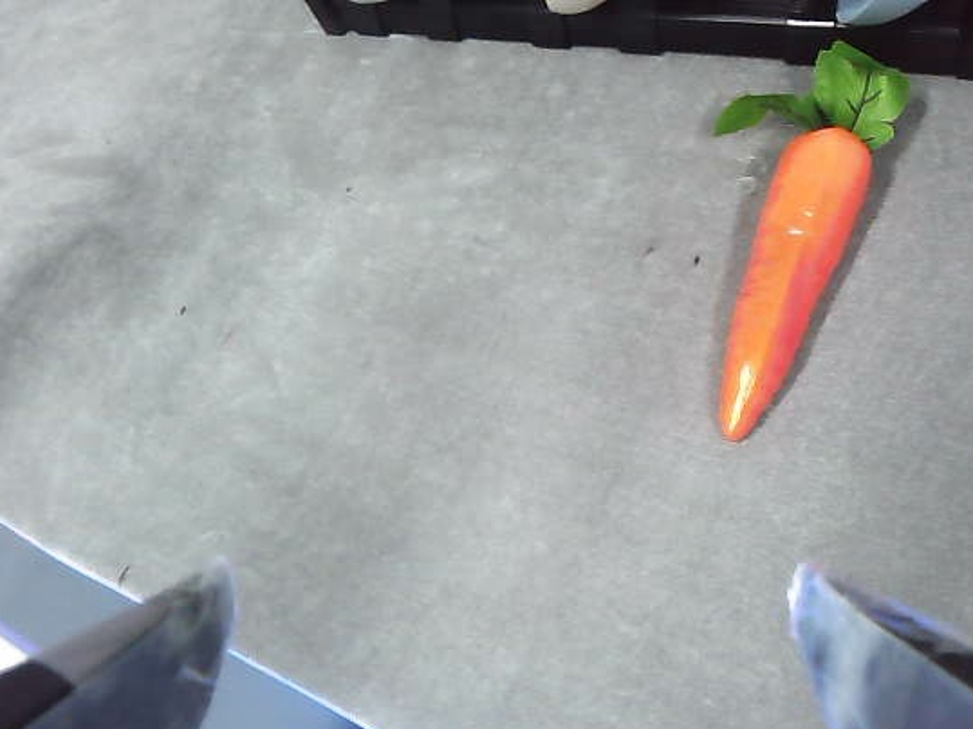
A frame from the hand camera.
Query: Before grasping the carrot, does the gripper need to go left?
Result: No
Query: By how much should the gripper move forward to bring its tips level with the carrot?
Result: Close to 274mm.
